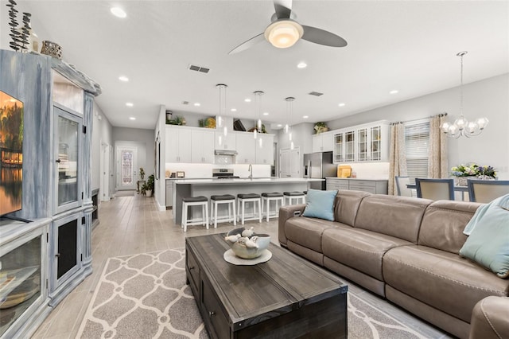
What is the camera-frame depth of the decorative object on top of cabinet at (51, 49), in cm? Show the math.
Edges: (41, 45), (62, 52)
Real span parallel to the image plane ≈ 19.8 cm
Span in the image = √((62 − 41)² + (52 − 45)²) = 22 px
Focal length ≈ 220 px
Distance = focal length × real span ÷ span in the image = 220 × 19.8 ÷ 22 = 198.0 cm
